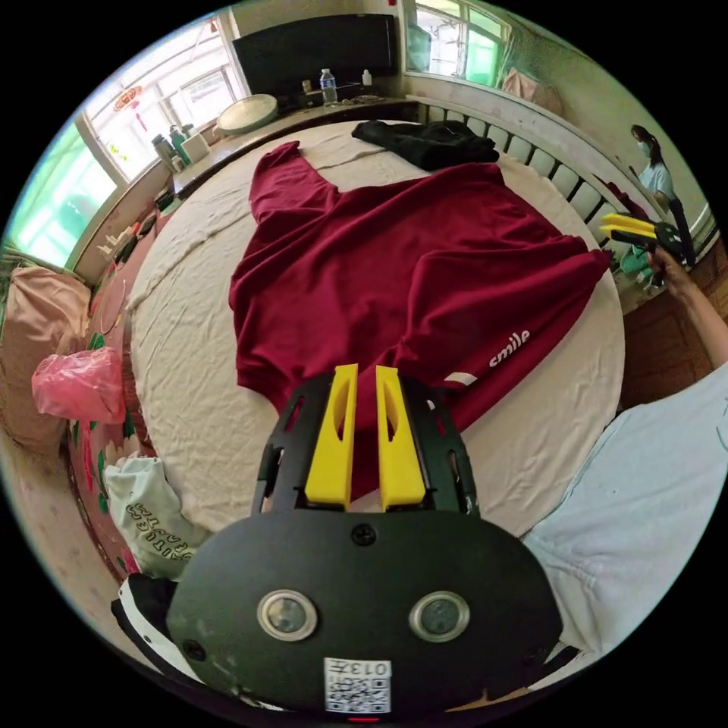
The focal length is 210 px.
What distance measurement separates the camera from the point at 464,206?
32.6 cm

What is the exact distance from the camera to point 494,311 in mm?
259

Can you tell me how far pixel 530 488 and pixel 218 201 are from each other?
0.954 metres

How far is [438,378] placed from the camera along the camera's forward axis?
248 mm

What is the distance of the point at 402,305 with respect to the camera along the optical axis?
0.921 feet

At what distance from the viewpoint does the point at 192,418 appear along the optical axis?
267 mm

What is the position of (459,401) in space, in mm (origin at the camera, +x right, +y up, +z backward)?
(111, -39, -241)

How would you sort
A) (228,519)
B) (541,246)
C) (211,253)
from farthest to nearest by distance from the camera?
(211,253), (541,246), (228,519)

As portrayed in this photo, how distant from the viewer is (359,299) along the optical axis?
0.284 meters

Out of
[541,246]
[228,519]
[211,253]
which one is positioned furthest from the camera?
[211,253]

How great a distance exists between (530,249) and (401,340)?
0.320m

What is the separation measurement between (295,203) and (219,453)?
0.475m

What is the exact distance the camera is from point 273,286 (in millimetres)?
299

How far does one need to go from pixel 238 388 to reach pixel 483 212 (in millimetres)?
542

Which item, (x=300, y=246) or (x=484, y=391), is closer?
(x=484, y=391)

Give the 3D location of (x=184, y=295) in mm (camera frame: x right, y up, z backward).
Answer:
(-376, 151, -327)

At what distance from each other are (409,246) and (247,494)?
1.457ft

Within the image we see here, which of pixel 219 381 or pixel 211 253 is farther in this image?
pixel 211 253

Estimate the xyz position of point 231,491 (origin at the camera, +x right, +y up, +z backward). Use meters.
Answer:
(-0.195, -0.177, -0.239)

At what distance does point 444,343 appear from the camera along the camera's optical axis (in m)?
0.250

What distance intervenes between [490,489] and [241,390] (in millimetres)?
364

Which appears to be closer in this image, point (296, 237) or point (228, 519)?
point (228, 519)

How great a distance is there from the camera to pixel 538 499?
210mm
